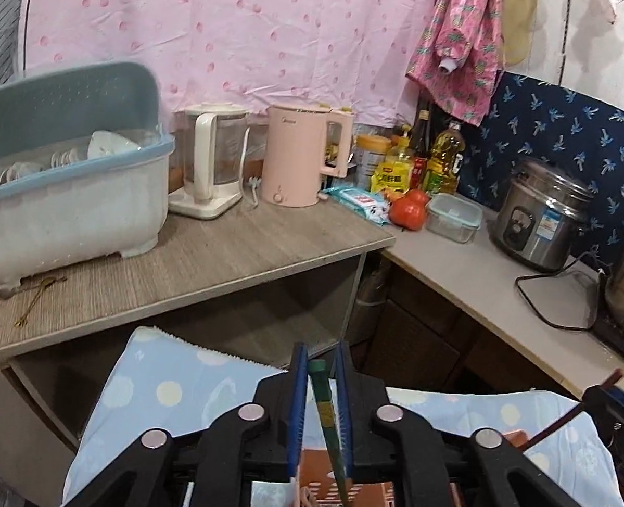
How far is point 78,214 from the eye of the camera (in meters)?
0.37

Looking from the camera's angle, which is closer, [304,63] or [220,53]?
[220,53]

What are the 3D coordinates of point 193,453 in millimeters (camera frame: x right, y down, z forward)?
(-29, 47, 62)

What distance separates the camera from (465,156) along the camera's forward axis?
1.10m

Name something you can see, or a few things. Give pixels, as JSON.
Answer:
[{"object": "green chopstick", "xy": [329, 429]}]

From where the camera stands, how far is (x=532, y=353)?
43.7 cm

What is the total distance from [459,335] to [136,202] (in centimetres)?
72.3

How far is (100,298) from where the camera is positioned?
384 millimetres

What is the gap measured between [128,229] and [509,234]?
2.730 feet

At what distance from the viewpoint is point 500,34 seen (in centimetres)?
73.5

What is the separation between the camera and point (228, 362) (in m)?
0.39

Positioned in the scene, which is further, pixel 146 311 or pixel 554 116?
pixel 554 116

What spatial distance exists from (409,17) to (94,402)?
144.2 centimetres

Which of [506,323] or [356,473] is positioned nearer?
[356,473]

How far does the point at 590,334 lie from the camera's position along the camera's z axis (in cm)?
48.5

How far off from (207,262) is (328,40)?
2.244 ft

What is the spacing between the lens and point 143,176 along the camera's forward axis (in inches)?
16.11

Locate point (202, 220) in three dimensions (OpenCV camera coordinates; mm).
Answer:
(-220, -68, 619)
